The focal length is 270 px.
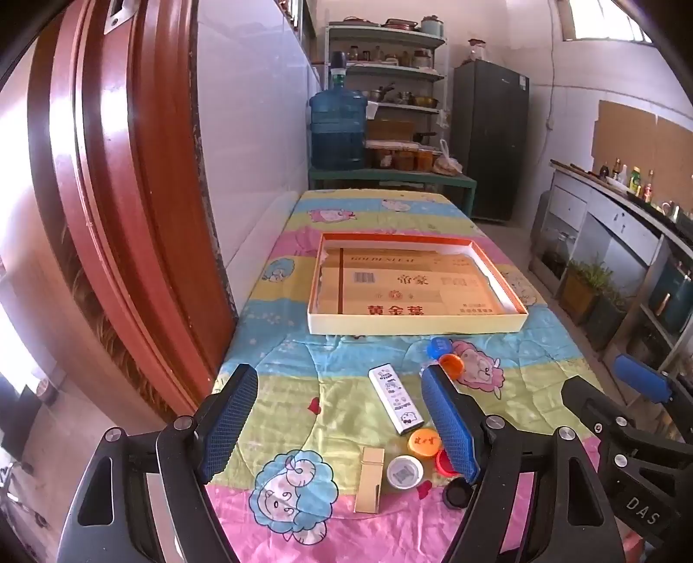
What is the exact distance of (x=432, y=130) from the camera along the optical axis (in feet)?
6.42

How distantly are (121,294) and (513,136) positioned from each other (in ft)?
8.50

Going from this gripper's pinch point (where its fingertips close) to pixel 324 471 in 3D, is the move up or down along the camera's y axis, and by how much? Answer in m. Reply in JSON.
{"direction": "down", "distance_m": 0.115}

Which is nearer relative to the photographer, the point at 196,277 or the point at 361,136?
the point at 196,277

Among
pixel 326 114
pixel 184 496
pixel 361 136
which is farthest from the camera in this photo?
pixel 361 136

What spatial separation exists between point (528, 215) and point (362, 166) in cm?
179.9

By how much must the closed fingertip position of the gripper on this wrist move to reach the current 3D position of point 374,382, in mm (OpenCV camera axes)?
(35, 53, 135)

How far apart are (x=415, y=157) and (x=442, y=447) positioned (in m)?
1.27

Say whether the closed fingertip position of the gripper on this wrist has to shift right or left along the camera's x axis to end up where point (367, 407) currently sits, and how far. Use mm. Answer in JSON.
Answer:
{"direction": "right", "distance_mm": 26}

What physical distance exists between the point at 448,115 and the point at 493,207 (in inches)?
36.13

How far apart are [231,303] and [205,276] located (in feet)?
0.23

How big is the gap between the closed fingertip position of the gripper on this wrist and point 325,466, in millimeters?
132

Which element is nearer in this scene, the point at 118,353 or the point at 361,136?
the point at 118,353

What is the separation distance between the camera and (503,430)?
6.5 centimetres

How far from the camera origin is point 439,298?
1.253 ft

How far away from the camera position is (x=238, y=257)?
1.146 feet

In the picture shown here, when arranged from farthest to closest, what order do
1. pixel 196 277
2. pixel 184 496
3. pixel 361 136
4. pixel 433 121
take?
1. pixel 433 121
2. pixel 361 136
3. pixel 196 277
4. pixel 184 496

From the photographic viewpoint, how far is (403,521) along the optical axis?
15.6 cm

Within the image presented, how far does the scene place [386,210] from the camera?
697mm

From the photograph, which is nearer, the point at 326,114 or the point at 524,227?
the point at 326,114

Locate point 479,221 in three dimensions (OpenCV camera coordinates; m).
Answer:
(1.248, -0.691, 2.123)

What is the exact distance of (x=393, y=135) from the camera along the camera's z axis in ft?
3.71

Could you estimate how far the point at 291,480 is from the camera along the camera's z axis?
18.5cm

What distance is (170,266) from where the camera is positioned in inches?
7.89

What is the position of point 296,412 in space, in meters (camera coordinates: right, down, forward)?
(-0.044, 0.111, 0.241)

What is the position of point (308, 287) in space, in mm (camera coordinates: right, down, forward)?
(-50, -15, 401)

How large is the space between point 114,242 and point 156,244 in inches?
1.82
